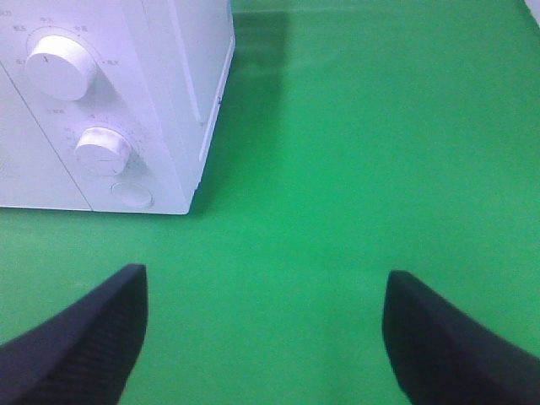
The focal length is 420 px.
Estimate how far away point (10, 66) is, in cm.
27.7
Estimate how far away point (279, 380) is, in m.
0.308
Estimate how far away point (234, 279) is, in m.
0.361
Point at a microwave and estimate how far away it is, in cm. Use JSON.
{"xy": [113, 83], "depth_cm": 28.1}
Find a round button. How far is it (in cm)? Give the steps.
Pixel: (59, 67)
Edges: (46, 93), (77, 42)
Size in pixels = √((77 − 46)² + (93 − 42)²) = 60 px
True size ≈ 3.9 cm
Distance from the camera = focal length × true size / size in pixels = 420 × 3.9 / 60 = 27.3 cm
